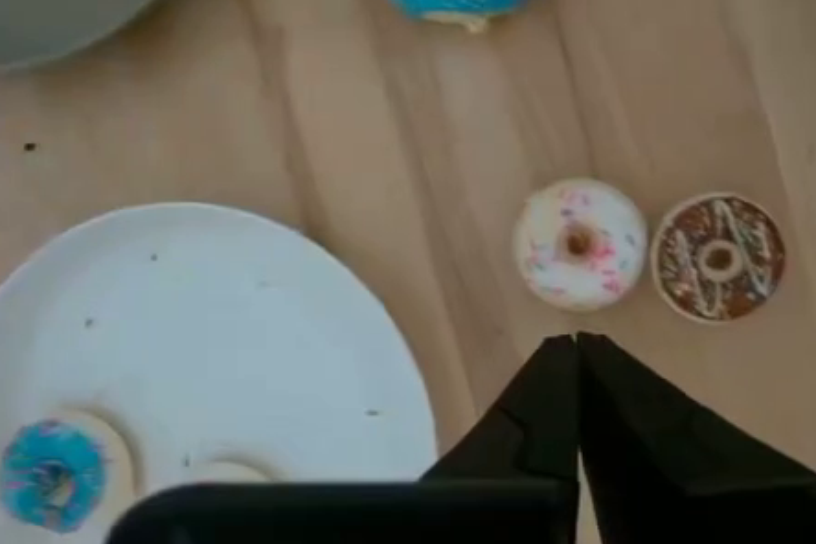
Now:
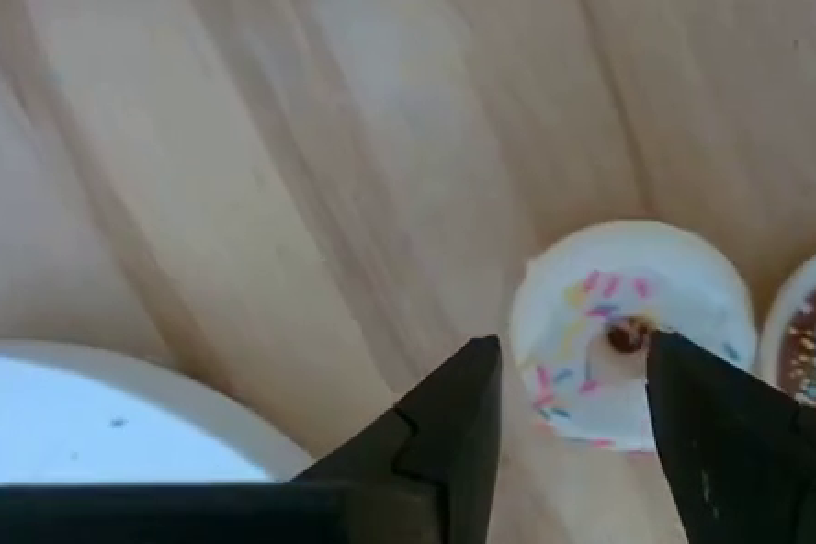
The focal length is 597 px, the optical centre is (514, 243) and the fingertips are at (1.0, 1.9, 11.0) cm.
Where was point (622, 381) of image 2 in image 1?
[573, 262]
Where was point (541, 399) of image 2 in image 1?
[530, 258]
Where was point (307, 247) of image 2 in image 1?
[405, 185]
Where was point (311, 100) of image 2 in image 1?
[426, 106]
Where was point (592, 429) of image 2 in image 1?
[555, 282]
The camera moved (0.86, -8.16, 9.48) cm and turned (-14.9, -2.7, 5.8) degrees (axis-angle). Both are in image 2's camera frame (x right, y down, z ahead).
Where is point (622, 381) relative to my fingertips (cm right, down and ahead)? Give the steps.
In image 1: (573, 262)
Lens distortion: small
With the camera's turn undone = (573, 262) rotated by (14.9, 2.7, -5.8) degrees = (597, 96)
Disparity in y = 96 - 381 = -285 px
Pixels from centre = 96 - 243 = -147 px
Depth = (focal length * move down - pixels from centre * move ahead) / disparity = (597 * (-8.16) - (-147) * 9.48) / (-285) = (-4871.52 - (-1393.56)) / (-285) = -3477.96 / (-285) = 12.2 cm
Right of the camera = (x - centre x) * depth / focal length = (622 - 514) * 12.2 / 597 = 2.2 cm
Down from the camera = (y - centre y) * depth / focal length = (381 - 243) * 12.2 / 597 = 2.8 cm
From the fingertips = (right, down, depth) - fingertips = (2.2, 2.8, 12.2) - (1.0, 1.9, 11.0) = (1.2, 0.9, 1.2) cm
If I closed now, would that point be between the fingertips? maybe
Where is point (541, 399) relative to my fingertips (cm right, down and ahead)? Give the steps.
In image 1: (530, 258)
Lens distortion: small
With the camera's turn undone = (530, 258) rotated by (14.9, 2.7, -5.8) degrees = (553, 97)
Disparity in y = 97 - 399 = -302 px
Pixels from centre = 97 - 243 = -146 px
Depth = (focal length * move down - pixels from centre * move ahead) / disparity = (597 * (-8.16) - (-146) * 9.48) / (-302) = (-4871.52 - (-1384.08)) / (-302) = -3487.44 / (-302) = 11.5 cm
Right of the camera = (x - centre x) * depth / focal length = (541 - 514) * 11.5 / 597 = 0.5 cm
Down from the camera = (y - centre y) * depth / focal length = (399 - 243) * 11.5 / 597 = 3.0 cm
From the fingertips = (right, down, depth) - fingertips = (0.5, 3.0, 11.5) - (1.0, 1.9, 11.0) = (-0.5, 1.1, 0.5) cm
If I closed now, would that point be between the fingertips? maybe
